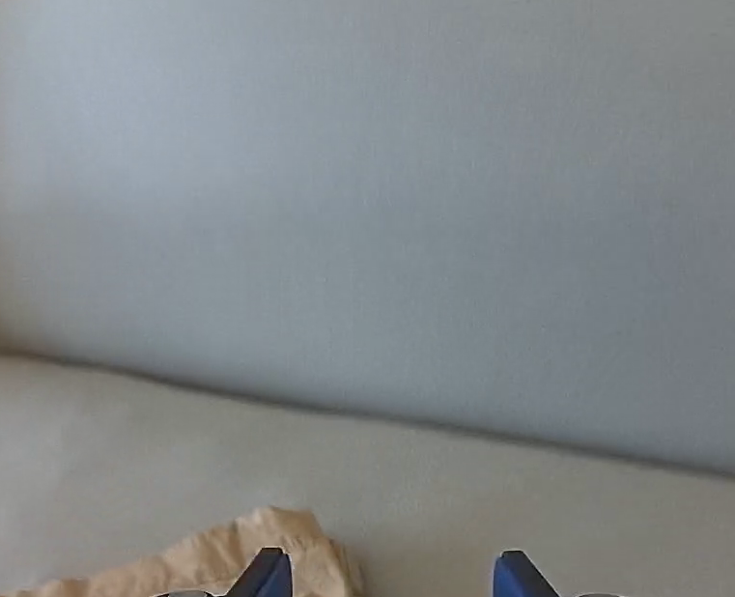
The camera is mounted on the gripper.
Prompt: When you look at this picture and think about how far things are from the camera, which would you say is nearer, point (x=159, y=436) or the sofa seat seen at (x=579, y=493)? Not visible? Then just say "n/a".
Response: sofa seat seen at (x=579, y=493)

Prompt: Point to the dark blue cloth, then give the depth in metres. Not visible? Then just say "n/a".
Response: n/a

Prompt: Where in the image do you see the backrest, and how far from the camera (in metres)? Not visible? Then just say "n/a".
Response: (x=435, y=135), 0.302 m

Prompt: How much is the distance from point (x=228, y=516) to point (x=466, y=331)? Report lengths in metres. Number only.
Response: 0.132

